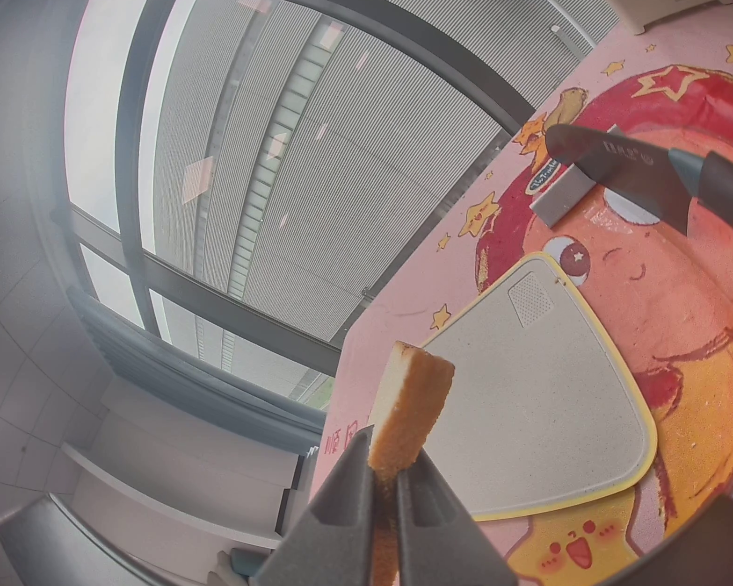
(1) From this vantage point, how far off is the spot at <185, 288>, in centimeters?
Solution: around 121.5 cm
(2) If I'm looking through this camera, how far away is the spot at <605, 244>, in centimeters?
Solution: around 12.5 cm
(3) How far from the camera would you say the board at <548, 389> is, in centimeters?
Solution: around 12.2 cm
